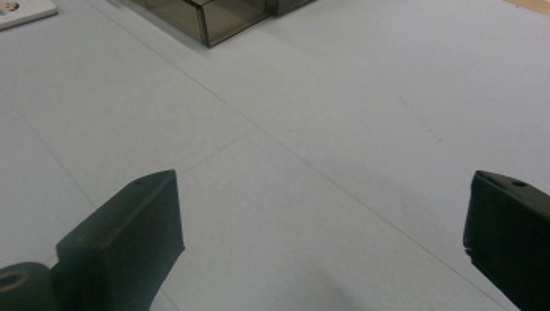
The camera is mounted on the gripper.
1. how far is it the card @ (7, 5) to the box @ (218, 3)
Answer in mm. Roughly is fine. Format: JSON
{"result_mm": 171}
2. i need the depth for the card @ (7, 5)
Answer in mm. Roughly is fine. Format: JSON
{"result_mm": 277}
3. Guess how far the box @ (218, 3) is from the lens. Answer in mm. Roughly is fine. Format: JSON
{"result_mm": 241}
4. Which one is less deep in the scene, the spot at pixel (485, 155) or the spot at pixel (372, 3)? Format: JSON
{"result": "spot at pixel (485, 155)"}
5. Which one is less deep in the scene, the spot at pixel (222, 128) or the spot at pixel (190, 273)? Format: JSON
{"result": "spot at pixel (190, 273)"}
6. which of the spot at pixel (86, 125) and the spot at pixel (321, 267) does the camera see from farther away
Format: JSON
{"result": "spot at pixel (86, 125)"}
